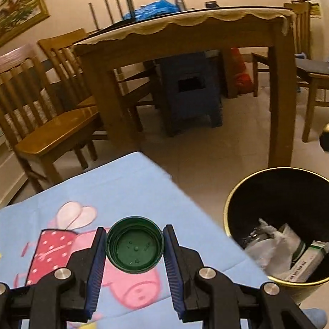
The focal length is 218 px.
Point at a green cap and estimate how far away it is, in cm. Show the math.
Pixel: (134, 244)
Endpoints: (133, 274), (137, 216)
Span in the image = sqrt((137 - 133)^2 + (274 - 216)^2) = 58 px
True span ≈ 3.2 cm
Distance from the camera = focal length * true span / span in the image = 218 * 3.2 / 58 = 12.0 cm
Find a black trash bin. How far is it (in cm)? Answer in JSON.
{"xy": [291, 228], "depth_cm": 38.8}
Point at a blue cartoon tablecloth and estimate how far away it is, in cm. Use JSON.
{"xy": [18, 218], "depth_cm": 41.8}
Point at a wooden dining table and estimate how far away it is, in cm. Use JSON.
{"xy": [185, 40], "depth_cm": 62.6}
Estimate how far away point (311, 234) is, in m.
0.345
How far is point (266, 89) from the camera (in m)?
1.809
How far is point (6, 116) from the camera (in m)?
1.032
